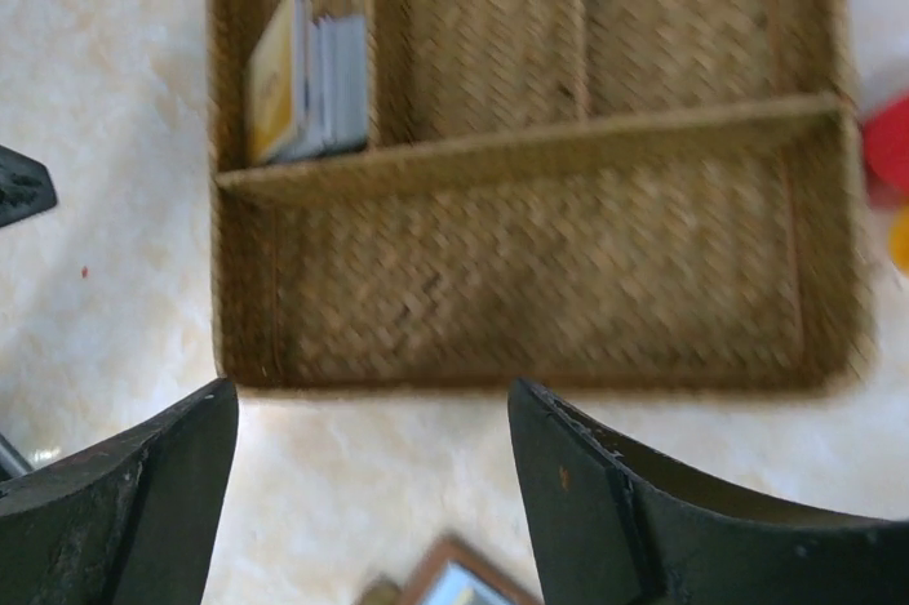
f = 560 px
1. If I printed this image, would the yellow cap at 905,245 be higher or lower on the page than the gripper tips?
Higher.
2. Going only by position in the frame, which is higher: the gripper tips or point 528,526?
The gripper tips.
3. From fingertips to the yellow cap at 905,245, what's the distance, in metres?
0.231 m.
